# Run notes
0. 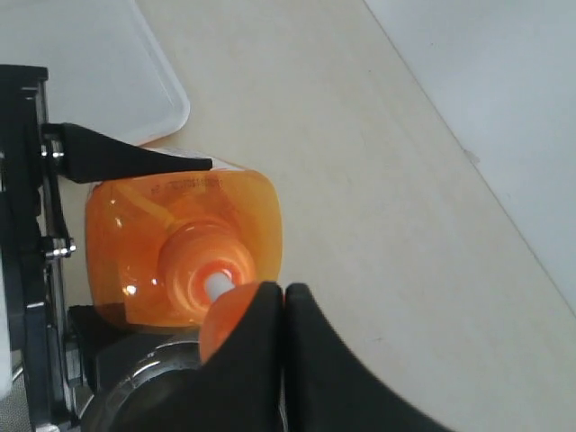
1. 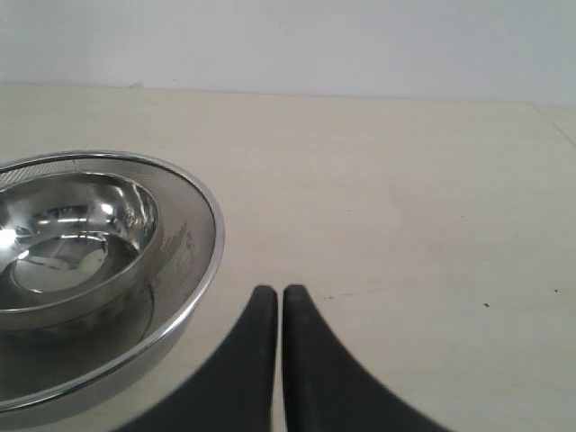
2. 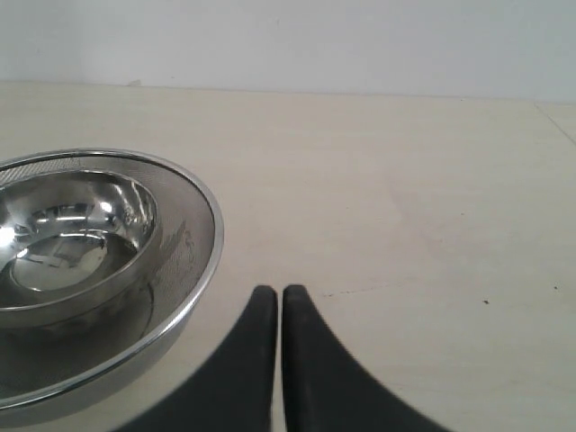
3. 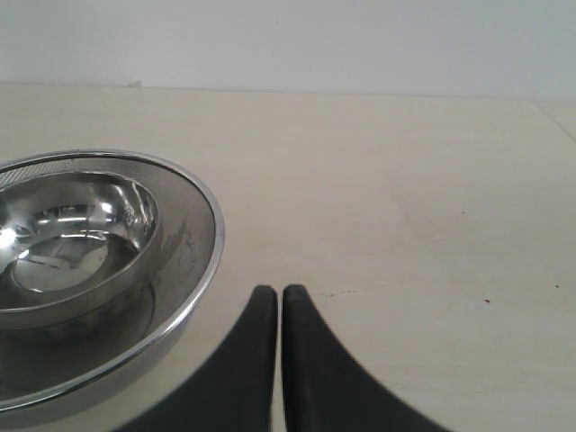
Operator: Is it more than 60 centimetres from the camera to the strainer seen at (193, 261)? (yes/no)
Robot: No.
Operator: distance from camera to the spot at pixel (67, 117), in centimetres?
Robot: 56.9 centimetres.
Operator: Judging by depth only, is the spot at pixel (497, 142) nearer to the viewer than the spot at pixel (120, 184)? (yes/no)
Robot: No.
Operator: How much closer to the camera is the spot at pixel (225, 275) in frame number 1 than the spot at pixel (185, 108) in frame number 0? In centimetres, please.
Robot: 6.9 centimetres.
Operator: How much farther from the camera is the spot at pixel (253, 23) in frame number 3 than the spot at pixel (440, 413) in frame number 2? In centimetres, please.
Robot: 33.8 centimetres.
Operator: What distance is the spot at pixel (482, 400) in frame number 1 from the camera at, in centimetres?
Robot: 26.4 centimetres.
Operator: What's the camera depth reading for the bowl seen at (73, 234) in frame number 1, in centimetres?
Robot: 33.9 centimetres.
